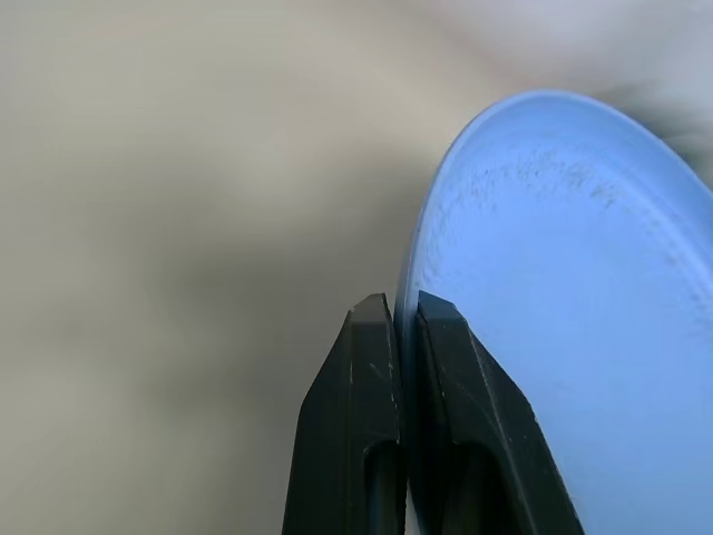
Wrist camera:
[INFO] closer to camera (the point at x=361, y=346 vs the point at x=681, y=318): The point at x=361, y=346.
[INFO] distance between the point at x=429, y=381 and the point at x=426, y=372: 2 mm.
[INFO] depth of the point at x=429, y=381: 70 mm.
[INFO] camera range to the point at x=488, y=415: 64 mm.
